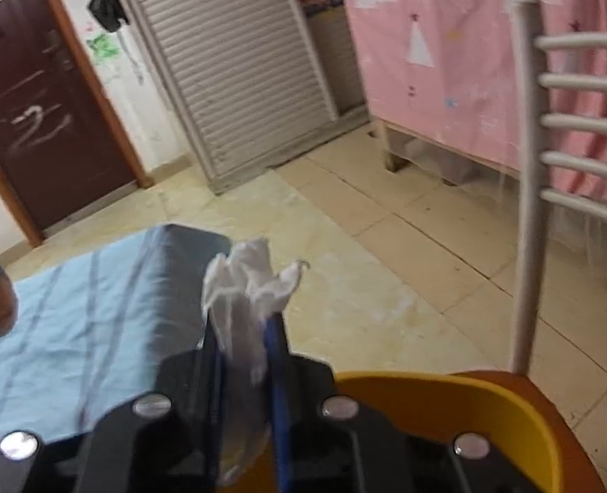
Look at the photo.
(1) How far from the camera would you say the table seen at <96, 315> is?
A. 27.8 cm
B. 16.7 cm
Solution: A. 27.8 cm
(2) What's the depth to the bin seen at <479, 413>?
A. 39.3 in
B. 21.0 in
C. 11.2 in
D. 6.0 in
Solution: C. 11.2 in
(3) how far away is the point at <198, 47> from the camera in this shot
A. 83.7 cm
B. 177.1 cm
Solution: B. 177.1 cm
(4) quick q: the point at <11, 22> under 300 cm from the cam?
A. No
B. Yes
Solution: B. Yes
